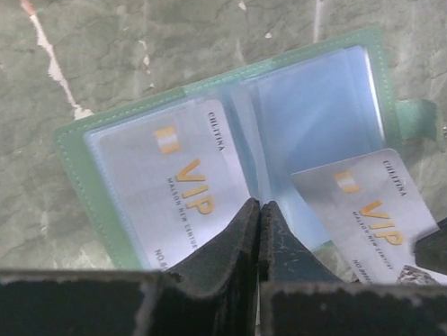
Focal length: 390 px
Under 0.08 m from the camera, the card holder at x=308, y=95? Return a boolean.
False

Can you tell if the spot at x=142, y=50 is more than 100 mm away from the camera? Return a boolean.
True

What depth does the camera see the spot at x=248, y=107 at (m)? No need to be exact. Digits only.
0.18

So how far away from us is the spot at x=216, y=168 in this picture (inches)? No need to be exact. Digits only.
7

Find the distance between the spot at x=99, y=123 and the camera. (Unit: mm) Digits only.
178

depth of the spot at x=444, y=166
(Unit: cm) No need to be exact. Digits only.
21

